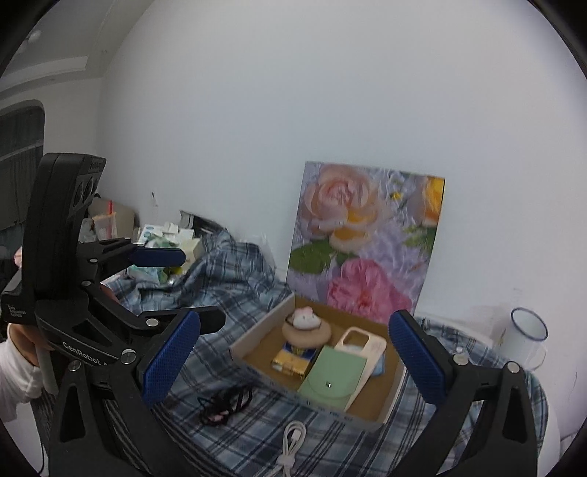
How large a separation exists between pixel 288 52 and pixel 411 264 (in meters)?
0.570

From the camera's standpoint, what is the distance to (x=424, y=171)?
0.361 metres

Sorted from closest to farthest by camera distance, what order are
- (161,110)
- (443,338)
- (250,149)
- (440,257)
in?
1. (443,338)
2. (440,257)
3. (250,149)
4. (161,110)

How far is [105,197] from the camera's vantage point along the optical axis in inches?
66.75

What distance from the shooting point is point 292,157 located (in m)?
0.507

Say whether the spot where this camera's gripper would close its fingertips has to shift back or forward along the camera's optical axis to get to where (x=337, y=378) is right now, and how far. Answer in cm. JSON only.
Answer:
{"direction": "forward", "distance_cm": 13.6}

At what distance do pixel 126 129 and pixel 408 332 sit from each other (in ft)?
5.701

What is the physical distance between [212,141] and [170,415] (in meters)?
0.711

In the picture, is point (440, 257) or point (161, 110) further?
point (161, 110)

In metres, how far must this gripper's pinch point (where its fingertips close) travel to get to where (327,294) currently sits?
0.355

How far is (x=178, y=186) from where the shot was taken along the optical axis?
31.65 inches

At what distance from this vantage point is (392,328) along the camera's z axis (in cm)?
10.3

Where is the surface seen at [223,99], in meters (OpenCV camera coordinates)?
(-0.213, -0.447, 0.564)

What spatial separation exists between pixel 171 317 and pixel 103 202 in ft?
7.324

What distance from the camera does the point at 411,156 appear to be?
0.365 m

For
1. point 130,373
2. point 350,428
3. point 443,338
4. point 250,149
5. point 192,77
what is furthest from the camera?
point 192,77

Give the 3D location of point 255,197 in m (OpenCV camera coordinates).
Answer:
(-0.103, -0.130, 0.603)

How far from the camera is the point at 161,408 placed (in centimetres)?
20.5

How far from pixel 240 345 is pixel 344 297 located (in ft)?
0.765

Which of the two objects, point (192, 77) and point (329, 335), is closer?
point (329, 335)

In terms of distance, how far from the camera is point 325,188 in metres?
0.458

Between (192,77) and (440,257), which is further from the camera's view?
(192,77)

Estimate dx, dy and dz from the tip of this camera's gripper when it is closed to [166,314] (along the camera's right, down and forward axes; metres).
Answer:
(-0.073, 0.003, -0.020)

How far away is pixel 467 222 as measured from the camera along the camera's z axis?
339 millimetres

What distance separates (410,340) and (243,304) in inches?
16.06

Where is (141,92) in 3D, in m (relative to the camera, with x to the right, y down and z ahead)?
(-0.879, -0.885, 0.860)

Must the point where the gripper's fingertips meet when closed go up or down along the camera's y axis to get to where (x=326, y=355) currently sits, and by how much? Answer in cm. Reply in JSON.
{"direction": "down", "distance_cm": 12.5}
